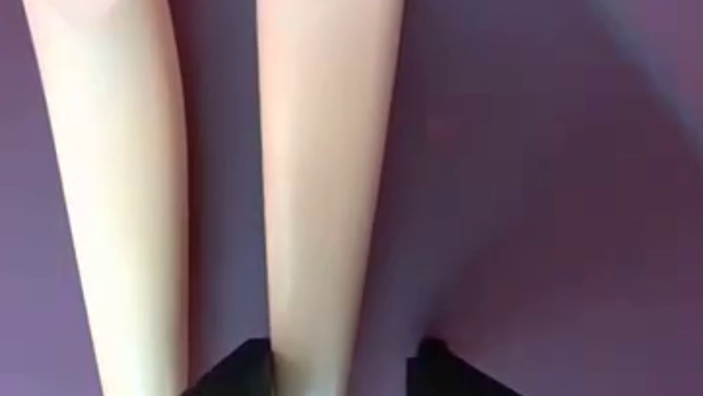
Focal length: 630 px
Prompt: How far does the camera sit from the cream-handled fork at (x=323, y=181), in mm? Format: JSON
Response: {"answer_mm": 95}

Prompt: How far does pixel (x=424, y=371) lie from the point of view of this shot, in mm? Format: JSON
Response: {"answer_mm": 96}

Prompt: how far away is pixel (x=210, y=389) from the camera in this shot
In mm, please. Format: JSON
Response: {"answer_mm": 80}

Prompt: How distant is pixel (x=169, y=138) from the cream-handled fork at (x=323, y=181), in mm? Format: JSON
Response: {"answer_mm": 25}

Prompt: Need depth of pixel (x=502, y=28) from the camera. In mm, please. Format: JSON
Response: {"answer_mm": 98}

